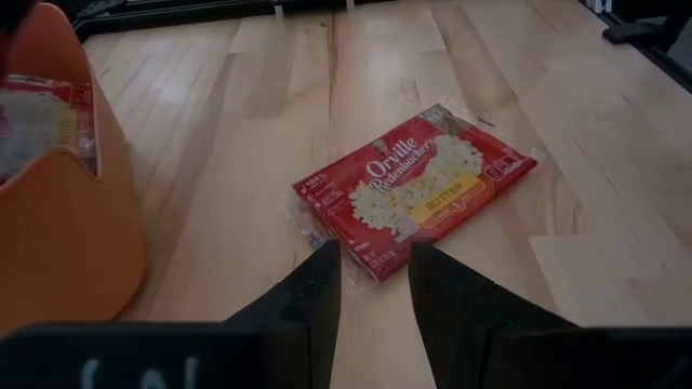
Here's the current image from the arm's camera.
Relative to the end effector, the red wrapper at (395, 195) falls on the right.
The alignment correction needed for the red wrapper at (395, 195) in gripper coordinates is 2.4 centimeters right and 3.2 centimeters down.
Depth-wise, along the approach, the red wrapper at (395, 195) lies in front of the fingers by 15.0 centimeters.
